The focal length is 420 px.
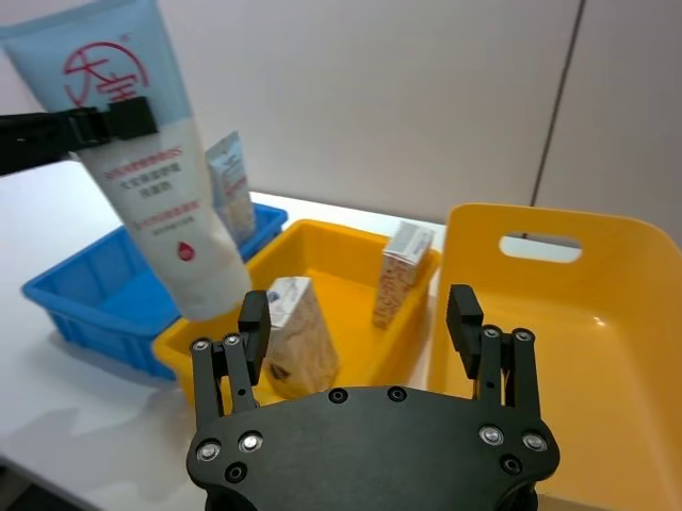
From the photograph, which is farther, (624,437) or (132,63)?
(624,437)

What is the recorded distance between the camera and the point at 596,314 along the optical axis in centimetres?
45.4

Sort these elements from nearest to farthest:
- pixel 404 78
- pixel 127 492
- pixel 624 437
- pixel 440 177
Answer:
1. pixel 127 492
2. pixel 624 437
3. pixel 404 78
4. pixel 440 177

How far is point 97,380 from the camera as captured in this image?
0.40 meters

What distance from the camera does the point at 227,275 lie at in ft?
0.82

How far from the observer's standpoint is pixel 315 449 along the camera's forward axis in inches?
4.16

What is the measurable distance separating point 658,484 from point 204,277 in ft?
1.17

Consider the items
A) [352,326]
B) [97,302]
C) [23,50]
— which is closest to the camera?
[23,50]

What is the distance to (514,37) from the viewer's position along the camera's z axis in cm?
48.1

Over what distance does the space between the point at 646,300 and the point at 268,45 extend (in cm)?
56.0

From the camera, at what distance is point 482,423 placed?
11.0 cm

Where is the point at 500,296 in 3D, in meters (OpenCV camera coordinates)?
(0.183, 0.047, 0.482)

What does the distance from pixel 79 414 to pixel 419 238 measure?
34.8cm

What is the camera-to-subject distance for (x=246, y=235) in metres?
0.49

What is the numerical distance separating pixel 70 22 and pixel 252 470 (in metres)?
0.20

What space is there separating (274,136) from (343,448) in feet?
2.06

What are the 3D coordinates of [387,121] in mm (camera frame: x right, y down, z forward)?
(65, -189, 592)

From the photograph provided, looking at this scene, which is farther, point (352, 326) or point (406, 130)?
point (406, 130)

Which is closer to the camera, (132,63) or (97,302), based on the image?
(132,63)

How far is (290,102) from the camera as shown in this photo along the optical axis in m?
0.63

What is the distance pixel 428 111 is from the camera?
22.14 inches

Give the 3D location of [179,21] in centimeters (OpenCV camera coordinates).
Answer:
(-24.4, -35.2, 62.5)

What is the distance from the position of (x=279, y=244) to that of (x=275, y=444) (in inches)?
14.63
